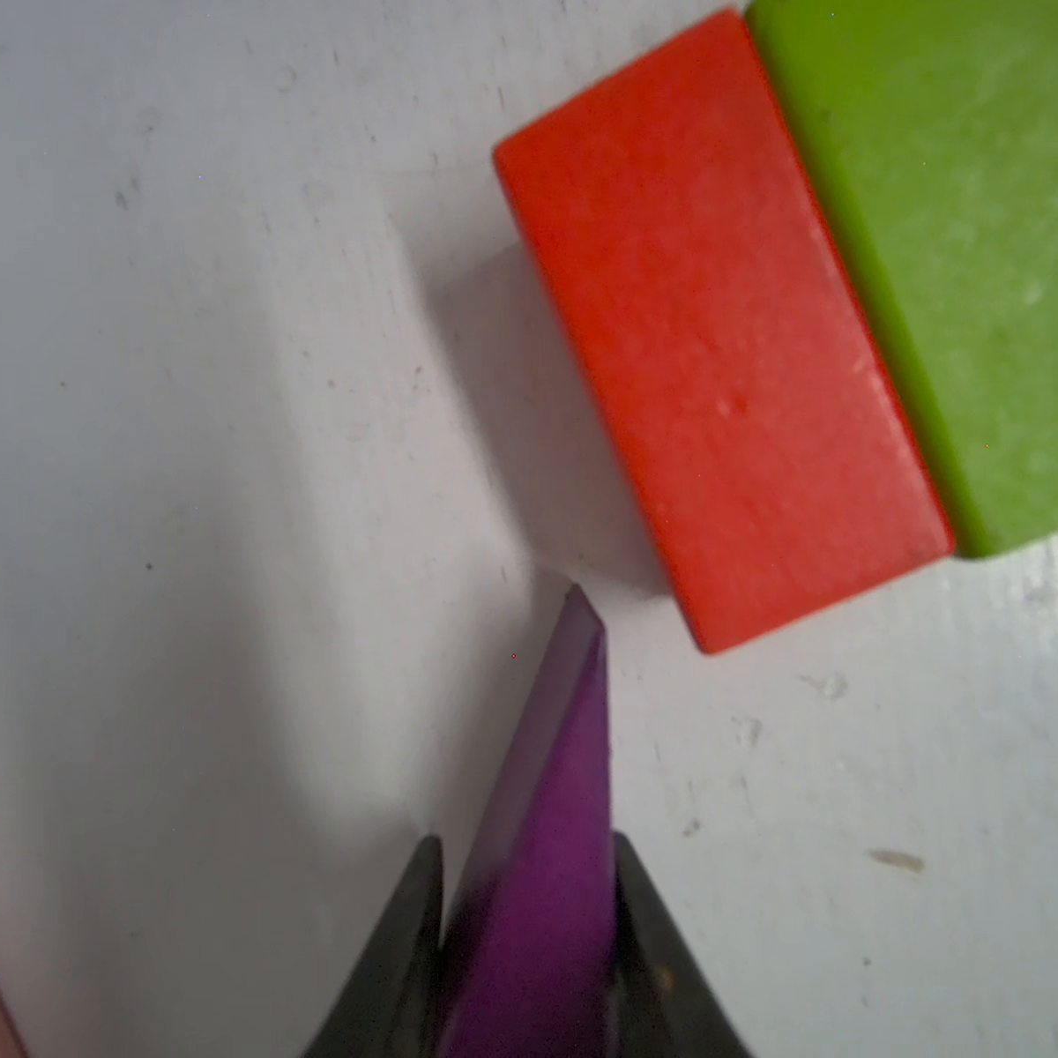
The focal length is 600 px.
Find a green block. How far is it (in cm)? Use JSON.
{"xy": [1002, 204], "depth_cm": 5.9}
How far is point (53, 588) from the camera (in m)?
0.112
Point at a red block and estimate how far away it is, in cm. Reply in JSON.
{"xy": [667, 214], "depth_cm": 6.3}
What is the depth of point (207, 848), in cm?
11.3
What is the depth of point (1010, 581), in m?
0.089
